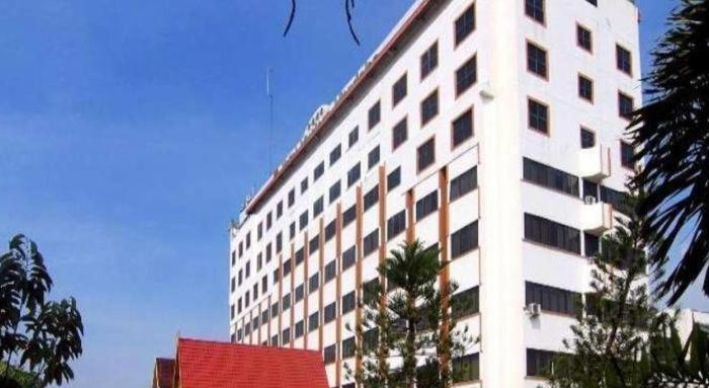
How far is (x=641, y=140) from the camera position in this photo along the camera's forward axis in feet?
18.9

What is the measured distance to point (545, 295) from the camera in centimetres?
3449

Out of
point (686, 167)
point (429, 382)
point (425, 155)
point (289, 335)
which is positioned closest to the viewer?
point (686, 167)

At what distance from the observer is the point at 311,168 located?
2179 inches

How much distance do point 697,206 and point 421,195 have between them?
3439 cm

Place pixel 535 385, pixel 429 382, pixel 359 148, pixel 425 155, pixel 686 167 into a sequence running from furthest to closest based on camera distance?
pixel 359 148 > pixel 425 155 > pixel 535 385 > pixel 429 382 > pixel 686 167

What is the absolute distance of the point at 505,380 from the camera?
108ft

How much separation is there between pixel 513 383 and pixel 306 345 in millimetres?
23129

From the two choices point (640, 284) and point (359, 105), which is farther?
point (359, 105)

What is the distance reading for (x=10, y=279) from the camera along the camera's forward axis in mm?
6710

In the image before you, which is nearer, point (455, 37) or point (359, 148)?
point (455, 37)

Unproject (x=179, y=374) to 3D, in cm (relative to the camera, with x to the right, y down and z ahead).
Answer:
(-792, 817, 4462)

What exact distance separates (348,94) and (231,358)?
1395 centimetres

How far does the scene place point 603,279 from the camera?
28218 mm

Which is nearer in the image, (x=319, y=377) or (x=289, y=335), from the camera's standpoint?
(x=319, y=377)

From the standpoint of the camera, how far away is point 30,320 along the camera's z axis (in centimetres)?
693

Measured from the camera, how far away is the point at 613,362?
6.47m

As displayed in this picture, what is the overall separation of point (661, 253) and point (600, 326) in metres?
21.7

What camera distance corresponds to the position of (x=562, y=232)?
117ft

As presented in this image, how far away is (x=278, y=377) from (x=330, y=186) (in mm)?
10426

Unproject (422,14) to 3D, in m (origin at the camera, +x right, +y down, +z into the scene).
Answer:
(2.84, -7.45, 40.99)

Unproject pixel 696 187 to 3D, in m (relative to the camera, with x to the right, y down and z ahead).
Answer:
(1.90, -0.03, 5.48)

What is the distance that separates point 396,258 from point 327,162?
26.1 meters
